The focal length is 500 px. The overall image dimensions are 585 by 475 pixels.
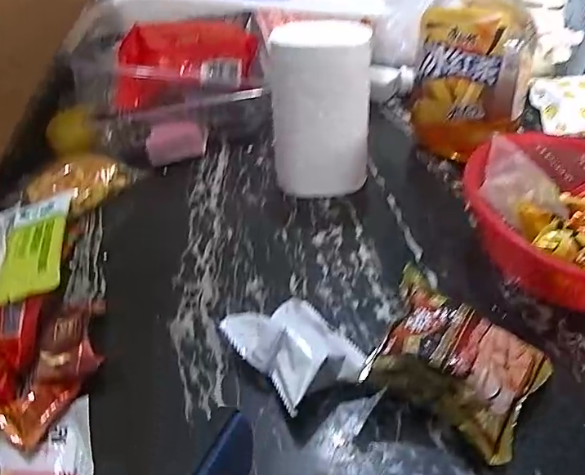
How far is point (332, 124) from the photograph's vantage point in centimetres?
37.0

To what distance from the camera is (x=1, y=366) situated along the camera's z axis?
0.876ft

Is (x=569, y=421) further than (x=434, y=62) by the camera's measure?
No

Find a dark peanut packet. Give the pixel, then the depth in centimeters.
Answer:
(463, 375), 21.9 centimeters

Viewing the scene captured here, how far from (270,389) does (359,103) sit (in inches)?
8.59

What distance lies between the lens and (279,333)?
0.261 meters

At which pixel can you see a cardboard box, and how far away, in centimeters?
(22,40), 36.8 centimeters

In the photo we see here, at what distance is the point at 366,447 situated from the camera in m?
0.237

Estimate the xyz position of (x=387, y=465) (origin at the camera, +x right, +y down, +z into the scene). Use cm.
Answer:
(4.4, 11.3, 22.8)

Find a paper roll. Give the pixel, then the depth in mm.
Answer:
[320, 105], 359 mm

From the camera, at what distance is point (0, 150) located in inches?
16.34

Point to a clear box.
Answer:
(175,80)

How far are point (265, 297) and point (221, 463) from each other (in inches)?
9.03

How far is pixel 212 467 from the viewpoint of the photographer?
92 mm

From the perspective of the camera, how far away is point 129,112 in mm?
461

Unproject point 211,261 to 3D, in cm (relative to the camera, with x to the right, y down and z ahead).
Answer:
(-5.9, 1.6, 35.8)

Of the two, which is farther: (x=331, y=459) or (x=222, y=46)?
(x=222, y=46)

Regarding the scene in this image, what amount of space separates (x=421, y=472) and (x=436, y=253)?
0.169 meters

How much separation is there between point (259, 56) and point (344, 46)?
0.178 m

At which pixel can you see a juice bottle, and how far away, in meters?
(471,89), 0.392 meters

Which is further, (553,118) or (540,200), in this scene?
(553,118)

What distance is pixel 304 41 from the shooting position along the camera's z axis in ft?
1.102

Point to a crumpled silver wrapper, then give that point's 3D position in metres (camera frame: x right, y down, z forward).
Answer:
(292, 347), at (-0.001, 0.056, 0.254)
